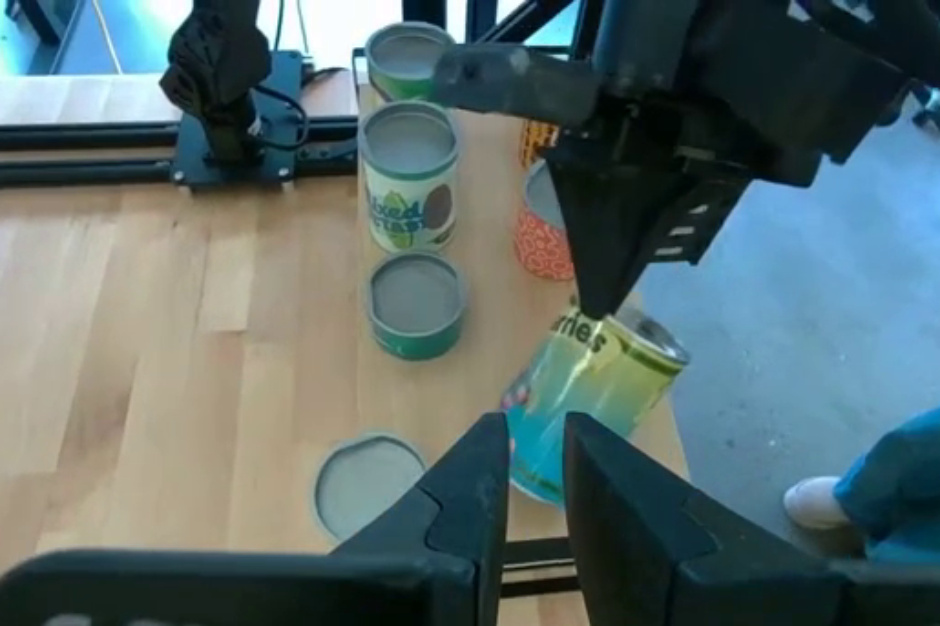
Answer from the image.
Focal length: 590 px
Given the gripper's current pointing direction, how far ahead of the fingertips is the red-labelled can located at 537,239? Report lengths in cm. Leave out the unit.
Answer: 29.9
How big is the gap between the gripper tips and the white-and-green can located at 407,135? Report lengths in cm. Leave out the unit.
Answer: 30.6
gripper has to go right for the red-labelled can located at 537,239? Reply YES or NO.
Answer: YES.
